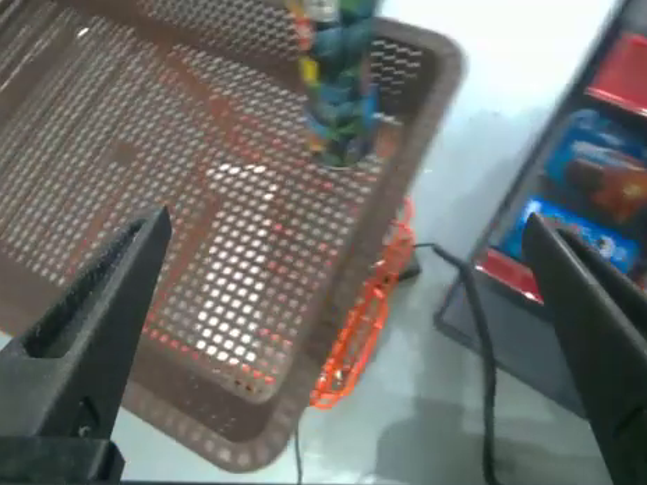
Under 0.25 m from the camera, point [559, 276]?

yes

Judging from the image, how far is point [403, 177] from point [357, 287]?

88 mm

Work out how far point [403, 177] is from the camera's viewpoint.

330 mm

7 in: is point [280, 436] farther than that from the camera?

yes

